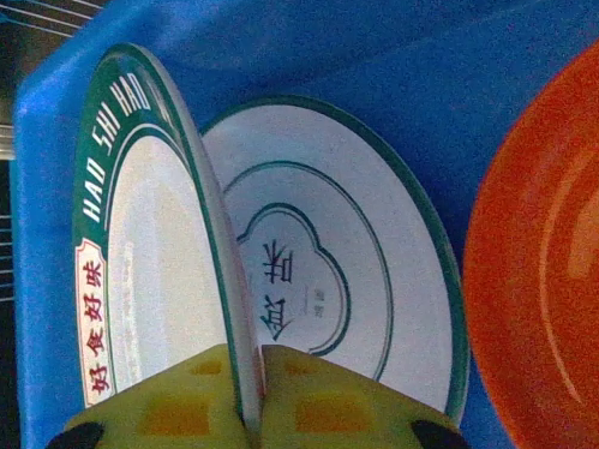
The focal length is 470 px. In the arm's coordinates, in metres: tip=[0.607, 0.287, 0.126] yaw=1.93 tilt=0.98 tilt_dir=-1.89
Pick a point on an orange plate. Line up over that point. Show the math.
Orange plate: at (547, 269)
Spot straight below the gripper: (446, 321)
Offset right in the image: about 0.026 m
Offset up in the image: about 0.016 m
Image right, in the arm's axes = (cos(yaw), sin(yaw)) = (cos(1.93), sin(1.93)) = (-0.352, 0.936)
Image up, in the arm's axes = (-sin(yaw), cos(yaw)) = (-0.936, -0.352)
Move = offset right * image right + offset up * image up = 0.026 * (-0.352, 0.936) + 0.016 * (-0.936, -0.352) = (-0.024, 0.019) m
Target = tip + move = (0.607, 0.287) + (-0.024, 0.019) = (0.583, 0.306) m
Distance to move = sqrt((-0.024)^2 + 0.019^2) = 0.031 m
Lined up before the move (within 0.02 m)? 0.031 >= 0.02, so no
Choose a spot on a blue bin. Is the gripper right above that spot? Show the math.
Blue bin: at (424, 17)
Spot straight below the gripper: (446, 321)
Offset right in the image: about -0.001 m
Offset up in the image: about 0.096 m
Image right, in the arm's axes = (cos(yaw), sin(yaw)) = (cos(1.93), sin(1.93)) = (-0.352, 0.936)
Image up, in the arm's axes = (-sin(yaw), cos(yaw)) = (-0.936, -0.352)
Move = offset right * image right + offset up * image up = -0.001 * (-0.352, 0.936) + 0.096 * (-0.936, -0.352) = (-0.090, -0.035) m
Target = tip + move = (0.607, 0.287) + (-0.090, -0.035) = (0.517, 0.252) m
Distance to move = sqrt((-0.090)^2 + (-0.035)^2) = 0.097 m
Lined up (within 0.02 m)? 0.097 >= 0.02, so no
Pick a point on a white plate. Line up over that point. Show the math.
White plate: at (349, 263)
Spot straight below the gripper: (446, 321)
Offset right in the image: about -0.041 m
Offset up in the image: about 0.015 m
Image right, in the arm's axes = (cos(yaw), sin(yaw)) = (cos(1.93), sin(1.93)) = (-0.352, 0.936)
Image up, in the arm's axes = (-sin(yaw), cos(yaw)) = (-0.936, -0.352)
Move = offset right * image right + offset up * image up = -0.041 * (-0.352, 0.936) + 0.015 * (-0.936, -0.352) = (0.000, -0.044) m
Target = tip + move = (0.607, 0.287) + (0.000, -0.044) = (0.607, 0.243) m
Distance to move = sqrt(0.000^2 + (-0.044)^2) = 0.044 m
Lined up before the move (within 0.02 m)? 0.044 >= 0.02, so no
